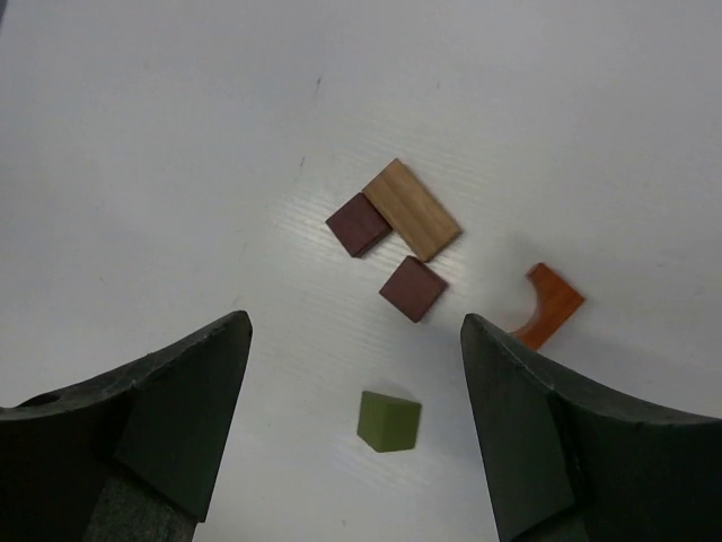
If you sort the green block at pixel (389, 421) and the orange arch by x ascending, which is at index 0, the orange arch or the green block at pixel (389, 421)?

the green block

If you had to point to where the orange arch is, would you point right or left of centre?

right

